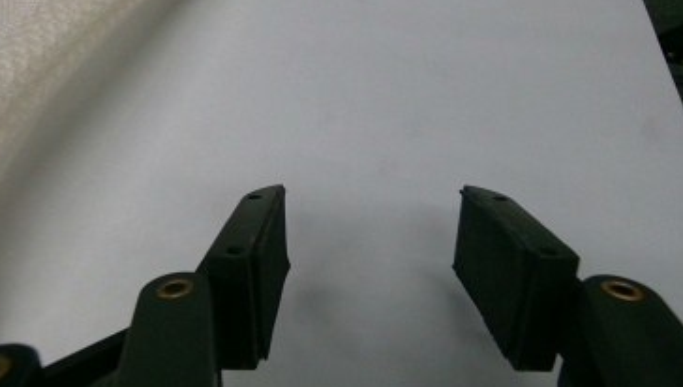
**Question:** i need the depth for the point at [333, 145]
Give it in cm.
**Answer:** 14.5 cm

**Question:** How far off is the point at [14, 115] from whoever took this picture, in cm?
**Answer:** 12.4 cm

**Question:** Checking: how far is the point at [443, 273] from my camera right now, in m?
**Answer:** 0.117 m

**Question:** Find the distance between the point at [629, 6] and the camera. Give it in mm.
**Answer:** 187 mm

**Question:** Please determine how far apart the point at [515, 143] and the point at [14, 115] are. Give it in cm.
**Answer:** 16.3 cm

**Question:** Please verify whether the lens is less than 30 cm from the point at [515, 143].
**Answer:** yes

